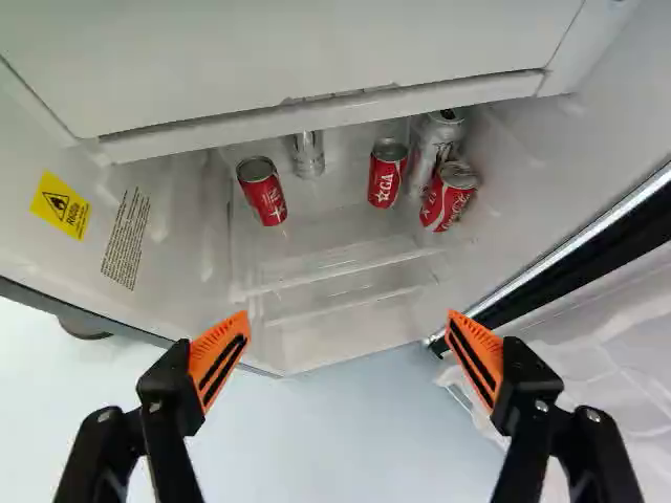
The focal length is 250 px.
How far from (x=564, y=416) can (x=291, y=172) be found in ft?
1.699

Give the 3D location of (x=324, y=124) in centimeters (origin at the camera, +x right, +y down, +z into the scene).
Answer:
(-1.6, -10.5, 19.1)

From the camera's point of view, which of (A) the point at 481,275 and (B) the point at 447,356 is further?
(B) the point at 447,356

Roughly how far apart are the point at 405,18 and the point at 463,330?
0.602ft

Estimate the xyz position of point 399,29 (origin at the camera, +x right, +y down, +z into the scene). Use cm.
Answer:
(3.1, -13.3, 14.1)

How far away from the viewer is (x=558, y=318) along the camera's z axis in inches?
11.72

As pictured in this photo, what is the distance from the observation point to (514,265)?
34.3 centimetres

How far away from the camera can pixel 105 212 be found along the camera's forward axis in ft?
0.573

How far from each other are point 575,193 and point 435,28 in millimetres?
209

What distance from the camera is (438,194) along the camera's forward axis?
361 mm

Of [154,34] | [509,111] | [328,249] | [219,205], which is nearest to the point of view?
[154,34]

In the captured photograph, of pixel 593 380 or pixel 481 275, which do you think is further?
pixel 481 275

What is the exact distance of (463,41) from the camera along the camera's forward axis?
0.511 ft

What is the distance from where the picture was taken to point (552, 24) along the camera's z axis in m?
0.158

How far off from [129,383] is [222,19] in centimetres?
86.6

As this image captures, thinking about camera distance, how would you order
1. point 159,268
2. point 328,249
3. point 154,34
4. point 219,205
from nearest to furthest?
point 154,34 < point 159,268 < point 219,205 < point 328,249

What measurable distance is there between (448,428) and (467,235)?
19.52 inches

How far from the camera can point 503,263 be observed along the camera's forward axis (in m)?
0.360

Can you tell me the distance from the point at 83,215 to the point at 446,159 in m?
0.398

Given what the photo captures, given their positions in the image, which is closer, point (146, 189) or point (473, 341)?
point (473, 341)

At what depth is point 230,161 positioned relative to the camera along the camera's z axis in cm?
46.1

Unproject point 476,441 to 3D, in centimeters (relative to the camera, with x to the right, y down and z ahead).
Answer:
(31.6, 43.6, 59.9)

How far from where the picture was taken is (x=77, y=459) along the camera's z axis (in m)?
0.083
